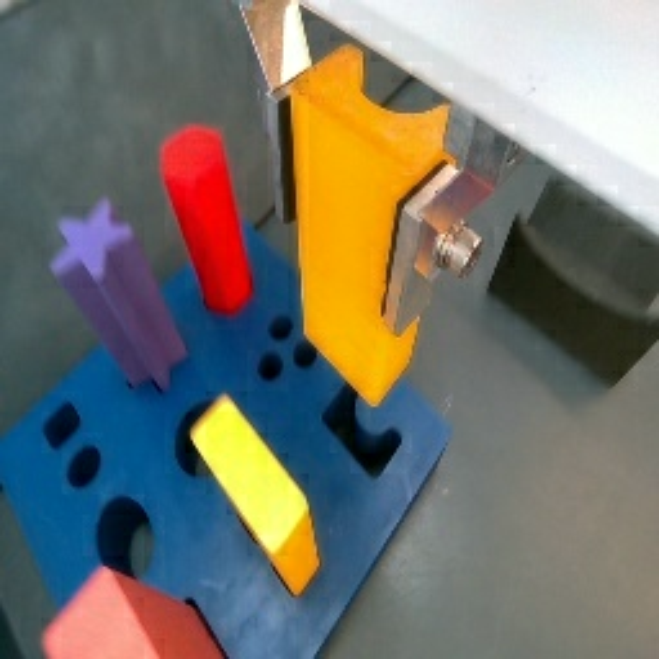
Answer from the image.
Question: Depth reading at the blue board at (104,464)?
A. 14.0 centimetres B. 27.2 centimetres
Answer: B.

Question: What's the depth to the spot at pixel (547,276)?
A. 32.7 centimetres B. 17.1 centimetres C. 9.0 centimetres D. 62.4 centimetres
Answer: A.

Question: How far into the scene is the spot at pixel (93,207), counting from the camera?
A. 33.6 centimetres B. 18.6 centimetres
Answer: A.

Question: What depth would a depth sensor at the camera report for the spot at pixel (127,111)?
A. 34.6 centimetres B. 56.1 centimetres
Answer: A.

